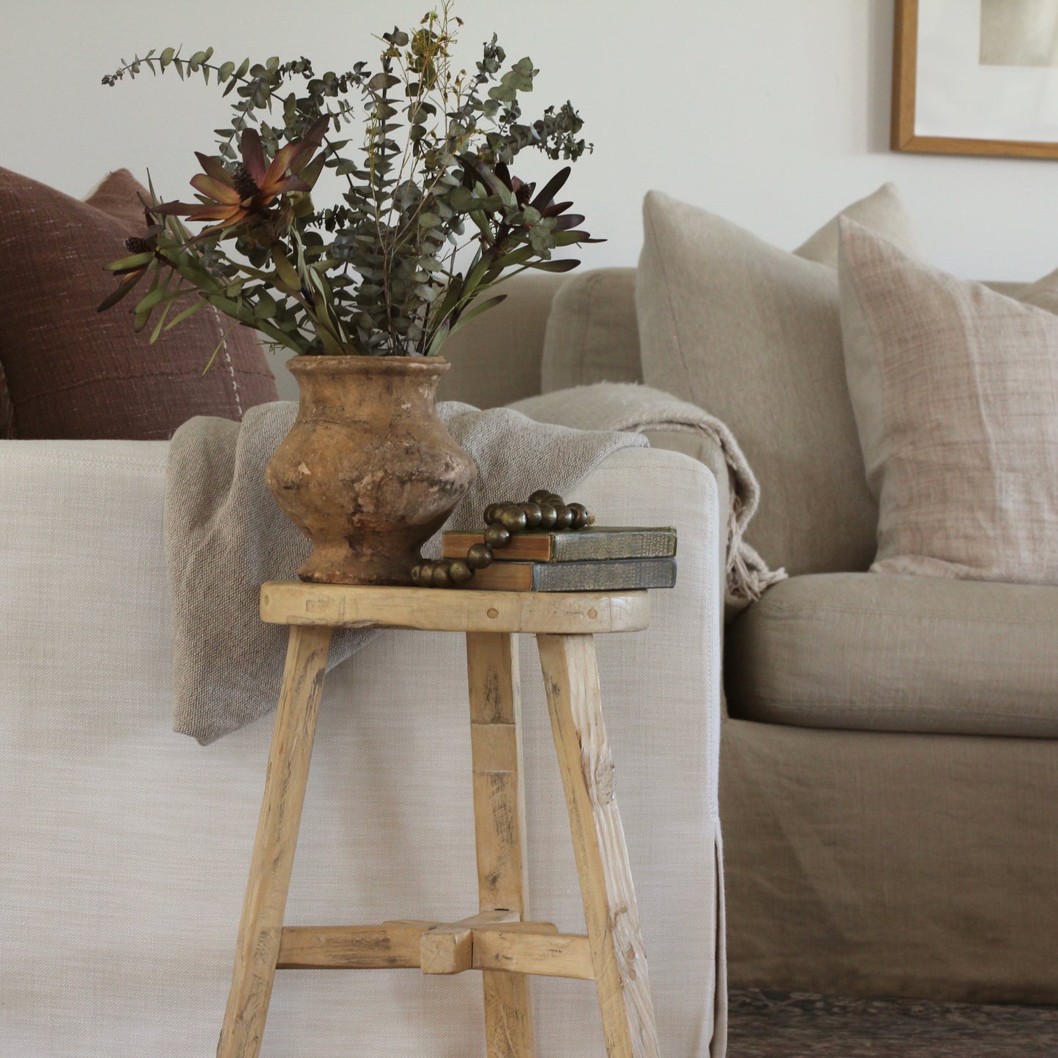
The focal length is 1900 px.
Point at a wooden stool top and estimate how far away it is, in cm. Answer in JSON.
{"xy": [452, 610], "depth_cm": 159.1}
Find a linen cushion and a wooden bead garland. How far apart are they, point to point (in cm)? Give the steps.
Linen cushion: pixel (766, 368), depth ≈ 267.0 cm
Wooden bead garland: pixel (503, 534), depth ≈ 161.1 cm
Offset in the image plane ≈ 42.3 cm
Depth offset = 267.0 − 161.1 = 105.9 cm
Total distance = √(offset in the image plane² + depth offset²) = √(42.3² + 105.9²) = 114.0 cm
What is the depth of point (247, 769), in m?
1.867
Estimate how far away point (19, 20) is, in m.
3.084
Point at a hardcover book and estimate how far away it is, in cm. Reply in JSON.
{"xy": [572, 545], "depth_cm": 160.5}
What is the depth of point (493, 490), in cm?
181.6
